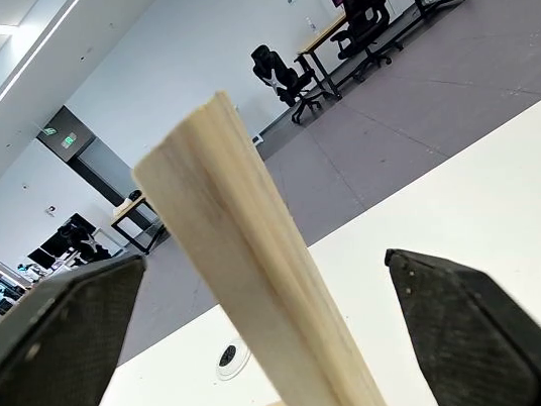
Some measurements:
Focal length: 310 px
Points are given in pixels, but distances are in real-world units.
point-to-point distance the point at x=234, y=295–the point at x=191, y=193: 2.9 cm
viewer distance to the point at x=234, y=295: 7.9 cm
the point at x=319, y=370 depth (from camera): 8.1 cm
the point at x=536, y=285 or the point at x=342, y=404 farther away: the point at x=536, y=285
